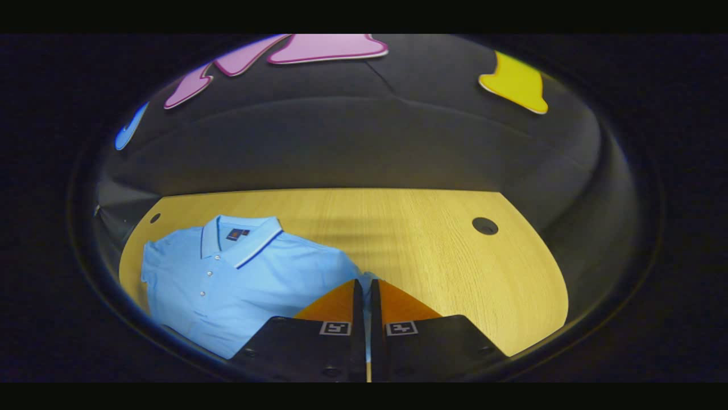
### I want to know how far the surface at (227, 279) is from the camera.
17.3 cm

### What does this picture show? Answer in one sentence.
A light blue polo shirt lies on a wooden table in front of a robot gripper.

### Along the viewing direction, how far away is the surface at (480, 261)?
22.9 cm

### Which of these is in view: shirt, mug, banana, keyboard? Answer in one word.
Shirt

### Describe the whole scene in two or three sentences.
A wide-angle view looks over a light wooden table with a light blue collared shirt spread on its left side. The two jaws of a gripper, with orange parts and small black-and-white markers, are at the bottom of the view. Behind the table is a dark surface with pink, yellow and blue shapes near the top.

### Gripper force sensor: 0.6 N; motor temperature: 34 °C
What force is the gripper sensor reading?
The gripper force sensor reads 0.6 N.

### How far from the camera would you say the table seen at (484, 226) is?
29.3 cm

